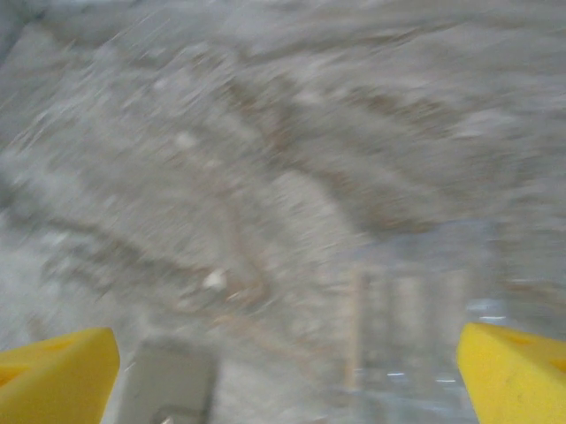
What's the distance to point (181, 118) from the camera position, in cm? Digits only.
42.6
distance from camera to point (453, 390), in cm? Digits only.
24.5
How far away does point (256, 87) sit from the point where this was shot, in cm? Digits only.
41.0
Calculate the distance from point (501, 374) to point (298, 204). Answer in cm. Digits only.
26.6
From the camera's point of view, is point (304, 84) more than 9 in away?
Yes.
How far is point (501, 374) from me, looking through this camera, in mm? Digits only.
77
